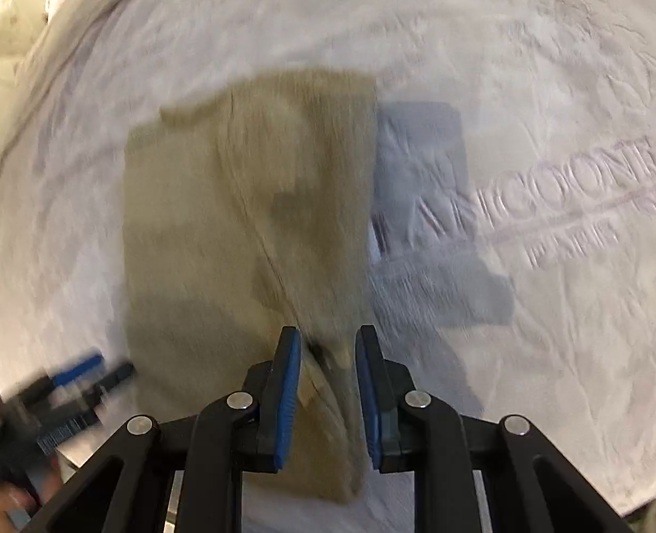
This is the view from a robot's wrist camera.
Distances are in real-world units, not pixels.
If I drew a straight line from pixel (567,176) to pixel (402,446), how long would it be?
About 0.158 metres
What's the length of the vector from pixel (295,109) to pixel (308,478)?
About 0.211 metres
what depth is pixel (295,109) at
About 0.175 metres
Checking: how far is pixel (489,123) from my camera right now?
About 0.158 metres
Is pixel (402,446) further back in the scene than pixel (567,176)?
No
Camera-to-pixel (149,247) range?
About 0.219 metres
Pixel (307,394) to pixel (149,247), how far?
About 0.156 metres
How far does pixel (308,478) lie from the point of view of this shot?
About 0.160 metres
